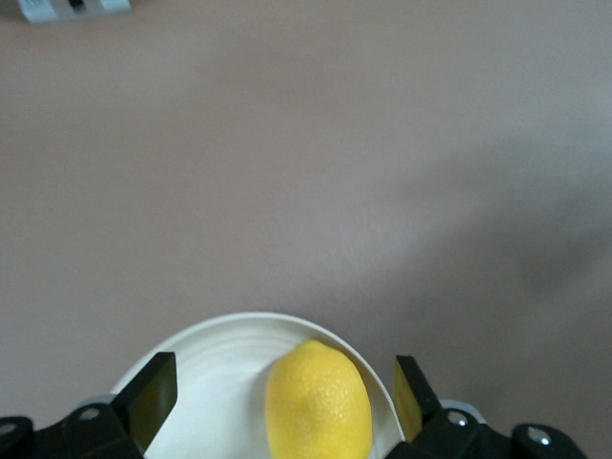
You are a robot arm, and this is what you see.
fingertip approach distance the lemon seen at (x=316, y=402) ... 0.038 m
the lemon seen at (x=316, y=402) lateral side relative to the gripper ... Right
